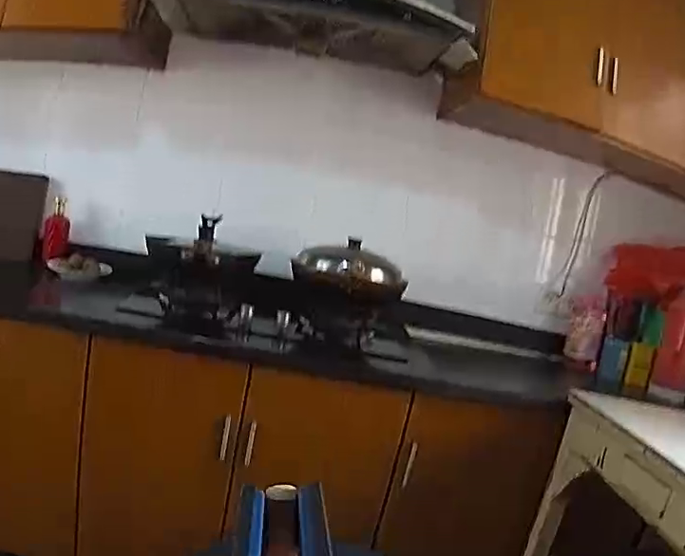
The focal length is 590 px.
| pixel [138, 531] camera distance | 127.4cm |
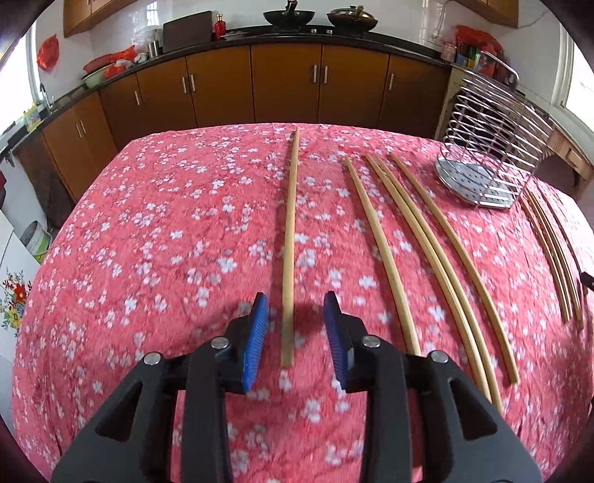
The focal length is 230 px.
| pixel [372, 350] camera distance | 7.2cm |
